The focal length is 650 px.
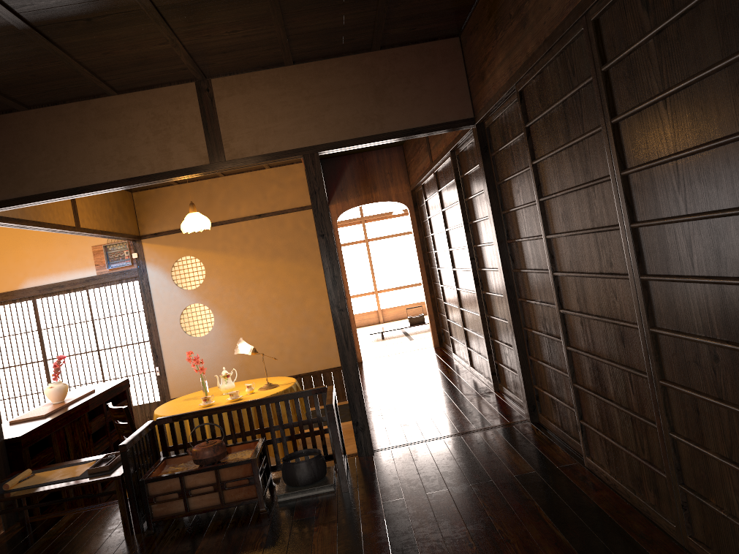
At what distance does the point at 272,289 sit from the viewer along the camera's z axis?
8080 millimetres

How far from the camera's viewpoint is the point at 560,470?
339 cm

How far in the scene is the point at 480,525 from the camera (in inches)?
115

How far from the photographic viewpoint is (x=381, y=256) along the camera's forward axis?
54.5ft

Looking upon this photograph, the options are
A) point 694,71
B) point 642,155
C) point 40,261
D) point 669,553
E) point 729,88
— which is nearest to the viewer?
point 729,88

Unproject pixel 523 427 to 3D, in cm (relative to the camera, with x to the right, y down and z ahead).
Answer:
(100, 97, 424)

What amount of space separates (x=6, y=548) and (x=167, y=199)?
495 centimetres

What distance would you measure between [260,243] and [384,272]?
8.71 m

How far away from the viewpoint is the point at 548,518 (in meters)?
2.86

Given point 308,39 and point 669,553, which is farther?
point 308,39

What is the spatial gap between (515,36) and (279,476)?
2943 millimetres

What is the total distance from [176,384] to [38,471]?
13.2 feet

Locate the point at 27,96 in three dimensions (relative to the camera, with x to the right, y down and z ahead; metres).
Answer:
(-2.08, -1.10, 3.90)

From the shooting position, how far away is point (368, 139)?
4.22m

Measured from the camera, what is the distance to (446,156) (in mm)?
5479

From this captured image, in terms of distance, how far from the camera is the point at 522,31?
3.06 meters

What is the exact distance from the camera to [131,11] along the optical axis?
301 cm

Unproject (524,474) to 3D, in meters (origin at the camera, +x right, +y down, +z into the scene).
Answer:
(0.81, 1.03, 3.42)

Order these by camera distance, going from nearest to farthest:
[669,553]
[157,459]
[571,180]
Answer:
[669,553]
[571,180]
[157,459]

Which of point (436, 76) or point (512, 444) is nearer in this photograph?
point (512, 444)

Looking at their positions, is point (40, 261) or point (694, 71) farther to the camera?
point (40, 261)

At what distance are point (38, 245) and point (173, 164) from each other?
15.4 ft

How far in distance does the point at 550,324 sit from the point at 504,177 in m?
0.98
